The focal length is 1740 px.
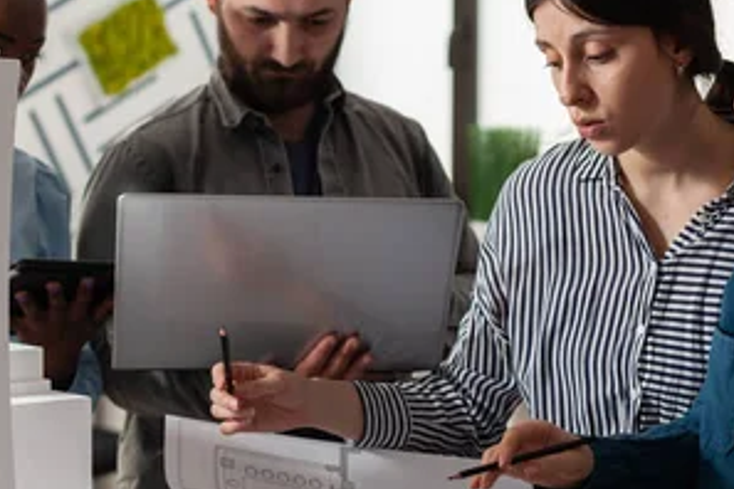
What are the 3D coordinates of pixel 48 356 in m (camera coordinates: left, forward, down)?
(0.36, 1.99, 0.13)

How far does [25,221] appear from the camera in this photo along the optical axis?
8.05ft

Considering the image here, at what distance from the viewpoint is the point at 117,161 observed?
232 centimetres

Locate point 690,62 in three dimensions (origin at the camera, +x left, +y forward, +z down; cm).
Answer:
(-34, 181, -19)

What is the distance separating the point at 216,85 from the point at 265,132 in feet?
0.30

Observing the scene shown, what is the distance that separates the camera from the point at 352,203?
5.56ft

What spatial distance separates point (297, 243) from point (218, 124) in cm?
71

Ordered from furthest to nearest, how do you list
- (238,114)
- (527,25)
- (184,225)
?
(527,25) → (238,114) → (184,225)

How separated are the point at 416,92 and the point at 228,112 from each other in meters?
2.37

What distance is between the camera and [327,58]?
2342 mm

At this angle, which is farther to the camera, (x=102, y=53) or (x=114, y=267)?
(x=102, y=53)

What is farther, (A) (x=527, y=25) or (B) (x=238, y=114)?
(A) (x=527, y=25)

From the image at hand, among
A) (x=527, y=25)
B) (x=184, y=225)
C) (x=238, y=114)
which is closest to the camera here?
(x=184, y=225)

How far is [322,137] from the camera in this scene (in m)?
2.42

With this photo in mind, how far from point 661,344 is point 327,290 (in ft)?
1.13

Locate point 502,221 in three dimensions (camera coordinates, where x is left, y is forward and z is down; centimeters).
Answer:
(-15, 197, -3)

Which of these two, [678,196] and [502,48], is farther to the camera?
[502,48]

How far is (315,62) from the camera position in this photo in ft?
7.59

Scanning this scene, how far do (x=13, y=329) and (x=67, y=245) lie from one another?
560 millimetres

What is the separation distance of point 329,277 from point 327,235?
5 centimetres

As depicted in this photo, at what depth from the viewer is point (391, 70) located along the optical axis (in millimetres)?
4795

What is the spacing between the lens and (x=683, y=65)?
71.0 inches

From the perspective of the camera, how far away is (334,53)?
7.81 ft
